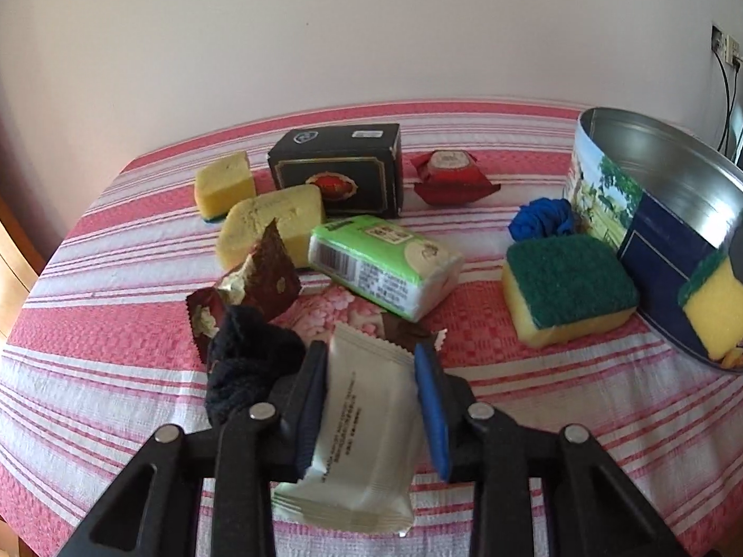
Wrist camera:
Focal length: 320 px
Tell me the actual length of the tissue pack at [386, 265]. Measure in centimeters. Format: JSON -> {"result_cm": 7.5}
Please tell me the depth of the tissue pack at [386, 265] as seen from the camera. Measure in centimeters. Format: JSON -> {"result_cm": 14.3}
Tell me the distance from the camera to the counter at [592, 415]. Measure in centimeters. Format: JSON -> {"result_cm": 11.3}
